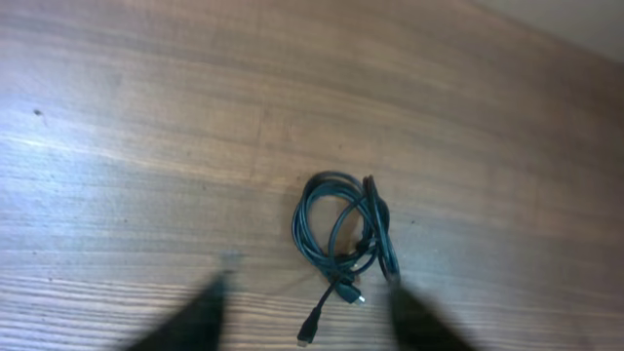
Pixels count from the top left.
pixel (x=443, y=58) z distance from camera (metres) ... 0.51
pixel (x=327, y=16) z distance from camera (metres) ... 0.45
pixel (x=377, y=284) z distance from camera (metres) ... 0.41
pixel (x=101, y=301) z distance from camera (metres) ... 0.31
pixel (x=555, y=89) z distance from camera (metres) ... 0.59
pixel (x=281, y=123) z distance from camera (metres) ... 0.40
